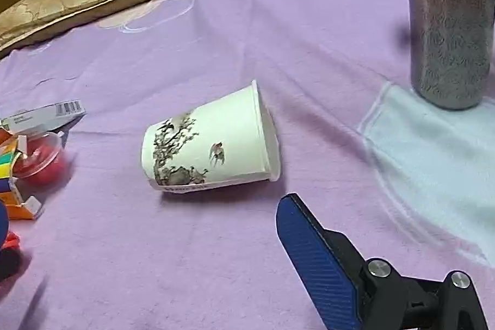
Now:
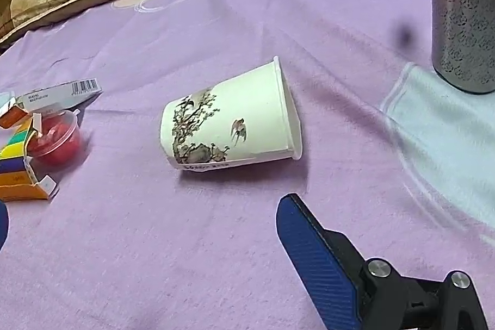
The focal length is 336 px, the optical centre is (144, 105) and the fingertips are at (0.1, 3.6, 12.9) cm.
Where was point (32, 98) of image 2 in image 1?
[18, 120]
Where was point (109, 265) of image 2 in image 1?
[94, 281]
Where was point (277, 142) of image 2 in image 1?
[254, 164]
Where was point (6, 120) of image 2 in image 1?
out of view
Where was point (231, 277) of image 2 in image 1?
[212, 294]
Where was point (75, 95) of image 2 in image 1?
[59, 117]
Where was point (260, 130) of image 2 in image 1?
[238, 153]
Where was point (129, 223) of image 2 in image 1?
[114, 242]
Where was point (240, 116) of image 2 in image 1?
[219, 140]
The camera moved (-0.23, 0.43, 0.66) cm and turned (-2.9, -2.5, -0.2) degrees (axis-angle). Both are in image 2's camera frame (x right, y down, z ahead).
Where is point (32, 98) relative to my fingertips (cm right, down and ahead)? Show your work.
Same point in image 1: (18, 120)
Lens distortion: small
With the camera's turn undone = (18, 120) rotated by (2.9, 2.5, 0.2) degrees = (35, 102)
Disparity in y = 102 − 98 = 4 px, too small to triangulate
Estimated depth ≈ 28.6 cm
Right of the camera ≈ -9.9 cm
Down from the camera ≈ -0.6 cm
From the fingertips = (right, down, depth) − fingertips = (-9.9, -0.6, 28.6) − (0.1, 3.6, 12.9) = (-10.0, -4.2, 15.7) cm
Between the fingers? no
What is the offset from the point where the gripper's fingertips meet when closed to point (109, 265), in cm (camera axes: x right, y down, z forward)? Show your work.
Same point in image 1: (94, 281)
Lens distortion: too large to triangulate
Estimated depth ≈ 18.6 cm
Right of the camera ≈ -2.1 cm
Down from the camera ≈ 9.7 cm
From the fingertips = (right, down, depth) − fingertips = (-2.1, 9.7, 18.6) − (0.1, 3.6, 12.9) = (-2.2, 6.1, 5.7) cm
Between the fingers? no
